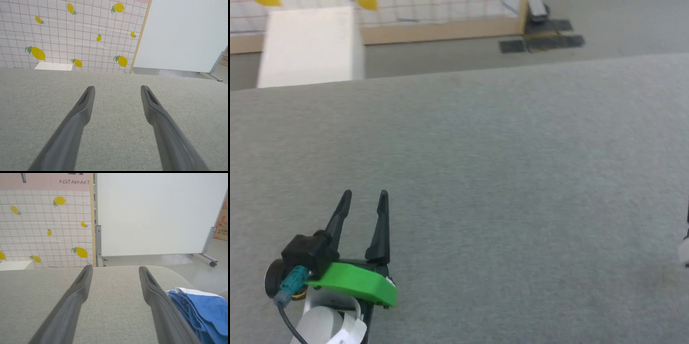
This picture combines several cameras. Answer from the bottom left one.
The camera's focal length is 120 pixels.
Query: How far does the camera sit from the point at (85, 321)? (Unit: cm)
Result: 22.0 cm
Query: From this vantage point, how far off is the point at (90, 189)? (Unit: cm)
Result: 70.3 cm
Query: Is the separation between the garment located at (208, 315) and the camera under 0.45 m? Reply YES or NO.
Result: YES
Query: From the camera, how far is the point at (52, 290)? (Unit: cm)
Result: 28.9 cm
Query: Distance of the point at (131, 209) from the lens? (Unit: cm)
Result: 92.7 cm
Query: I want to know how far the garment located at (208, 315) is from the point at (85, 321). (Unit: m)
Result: 0.216 m
